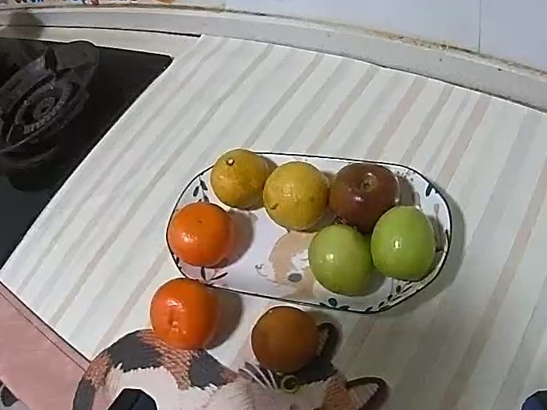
**Relative to where the round brown fruit at x=284, y=335 is in the frame, is the red apple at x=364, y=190 up or down?**
Up

**From this view, does the round brown fruit at x=284, y=335 appear narrower than 3in? (Y/N)**
Y

**In which horizontal direction must the red apple be translated to be centred in the frame?**
Left

